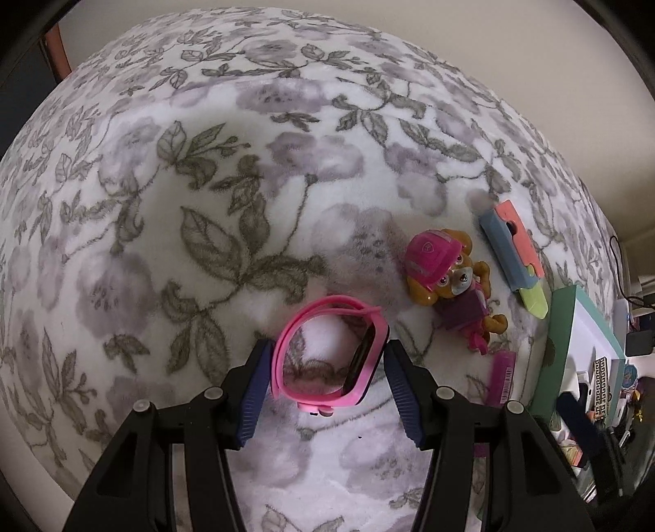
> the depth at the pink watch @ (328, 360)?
Looks like 5.1 inches.
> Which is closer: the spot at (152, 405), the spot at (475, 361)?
the spot at (152, 405)
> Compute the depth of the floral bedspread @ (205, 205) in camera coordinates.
It's about 5.4 inches away.
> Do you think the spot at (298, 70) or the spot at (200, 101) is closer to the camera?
The spot at (200, 101) is nearer the lens.
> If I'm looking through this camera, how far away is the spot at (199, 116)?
Its depth is about 5.9 inches.
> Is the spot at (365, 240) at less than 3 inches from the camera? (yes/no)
No.
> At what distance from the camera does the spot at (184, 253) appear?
Its depth is about 5.1 inches.
